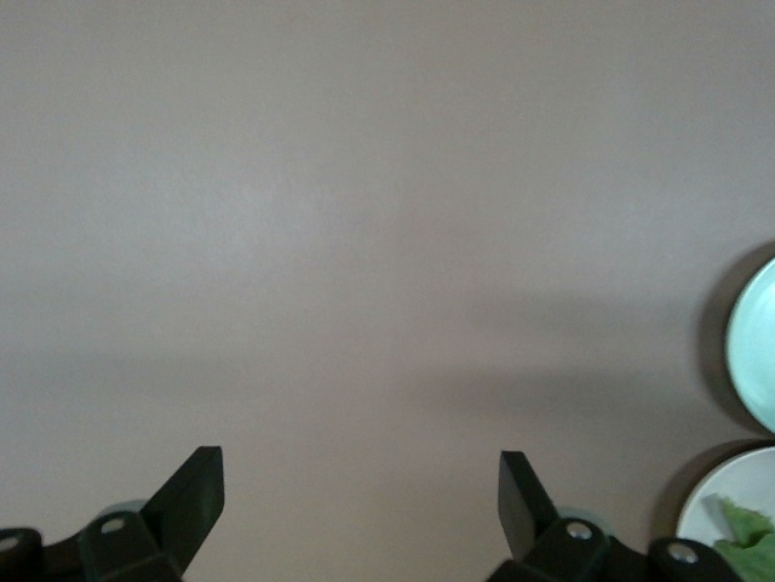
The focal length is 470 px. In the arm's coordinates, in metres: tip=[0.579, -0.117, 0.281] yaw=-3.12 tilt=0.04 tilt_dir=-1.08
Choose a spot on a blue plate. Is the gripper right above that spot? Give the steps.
Blue plate: at (752, 320)
Spot straight below the gripper: (387, 346)
Gap right in the picture ≈ 0.340 m
Gap up in the picture ≈ 0.020 m
Picture right, in the arm's axes = (cos(yaw), sin(yaw)) = (cos(-3.12), sin(-3.12)) = (-1.000, -0.022)
Picture up, in the arm's axes = (-sin(yaw), cos(yaw)) = (0.022, -1.000)
Move = gap right * picture right + gap up * picture up = 0.340 * (-1.000, -0.022) + 0.020 * (0.022, -1.000) = (-0.340, -0.027) m
Target = tip + move = (0.579, -0.117) + (-0.340, -0.027) = (0.239, -0.144) m
Distance to move = sqrt((-0.340)^2 + (-0.027)^2) = 0.341 m
Lined up (within 0.02 m)? 0.341 >= 0.02, so no
